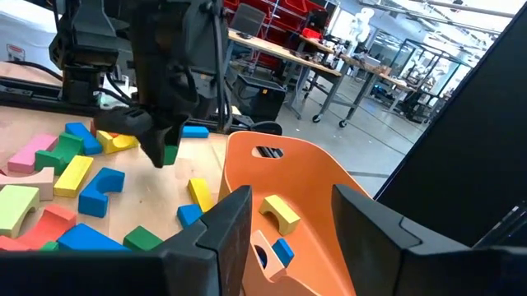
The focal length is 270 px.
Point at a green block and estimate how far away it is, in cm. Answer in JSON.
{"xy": [55, 159], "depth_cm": 33.8}
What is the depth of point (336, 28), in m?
3.677
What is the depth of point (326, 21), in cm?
362.8
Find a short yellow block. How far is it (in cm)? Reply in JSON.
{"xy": [198, 188], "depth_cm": 41.3}
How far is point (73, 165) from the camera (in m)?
0.355
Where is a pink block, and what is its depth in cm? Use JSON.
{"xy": [20, 164], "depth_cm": 32.9}
